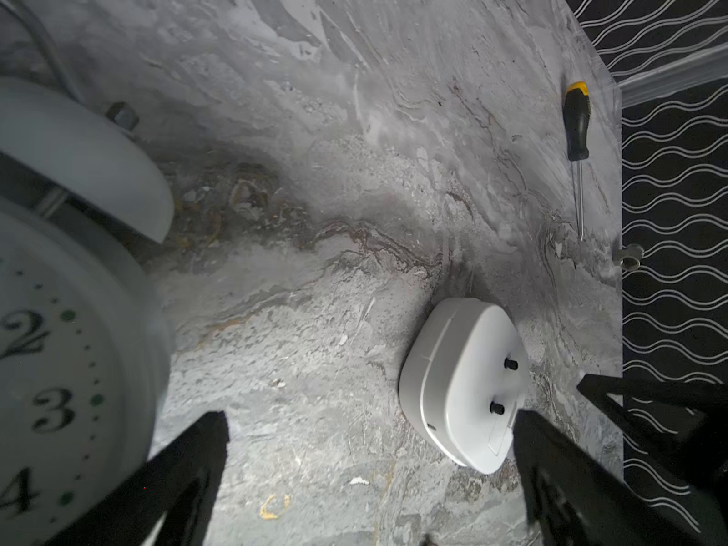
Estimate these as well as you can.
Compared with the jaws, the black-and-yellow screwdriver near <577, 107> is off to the right.
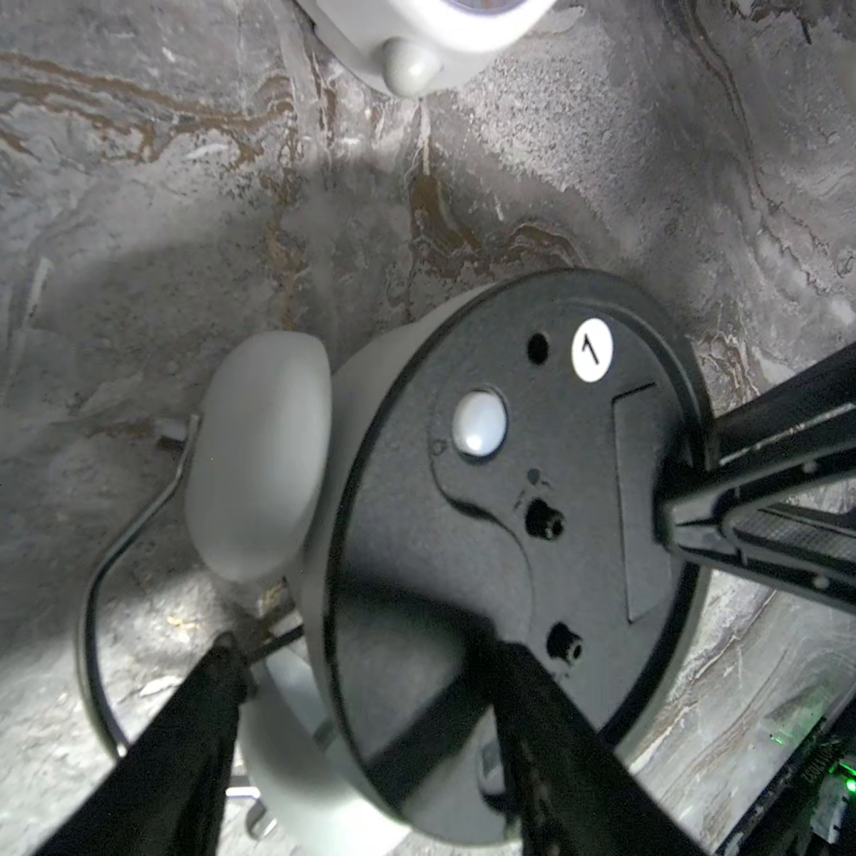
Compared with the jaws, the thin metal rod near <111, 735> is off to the left.
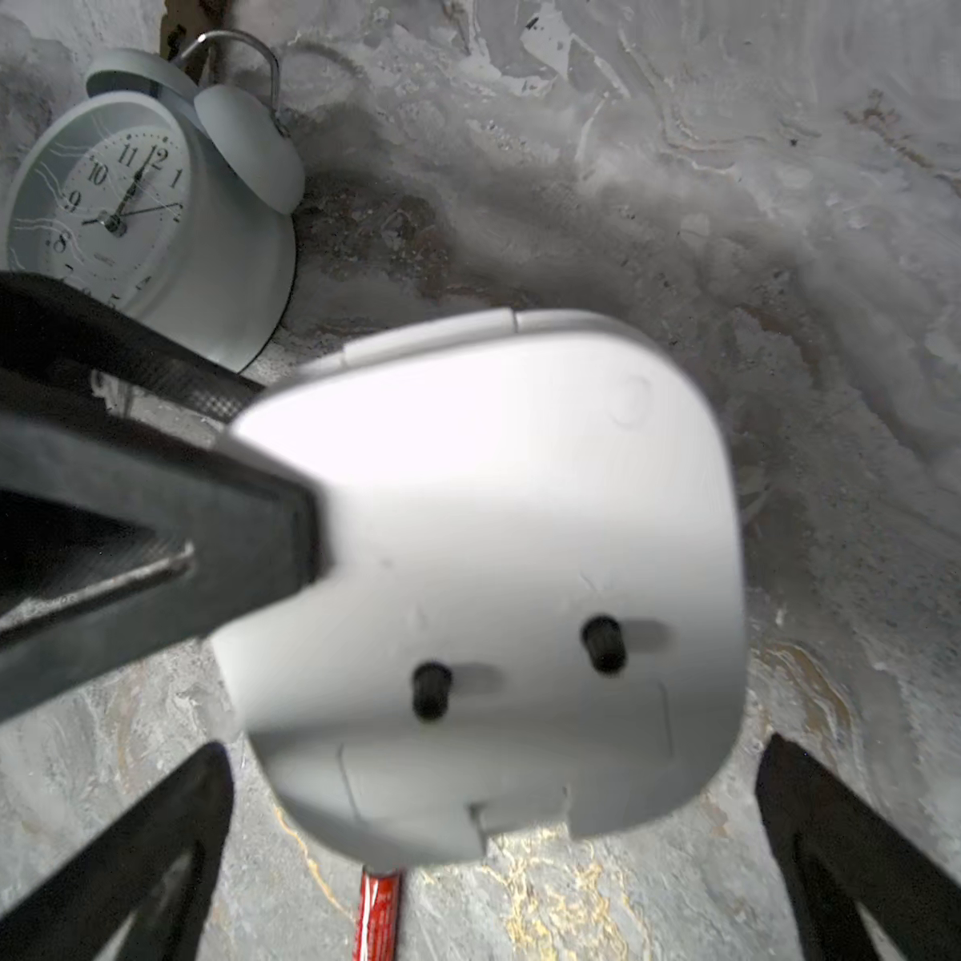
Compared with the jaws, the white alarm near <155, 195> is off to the left.
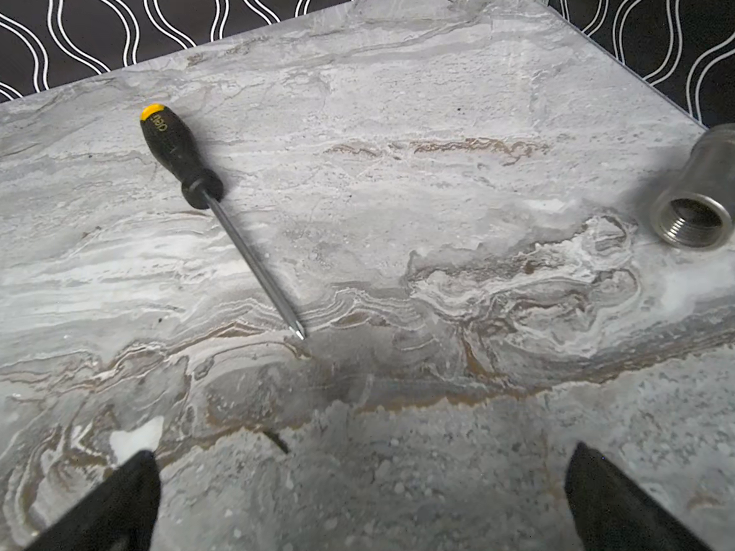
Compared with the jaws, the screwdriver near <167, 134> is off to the left.
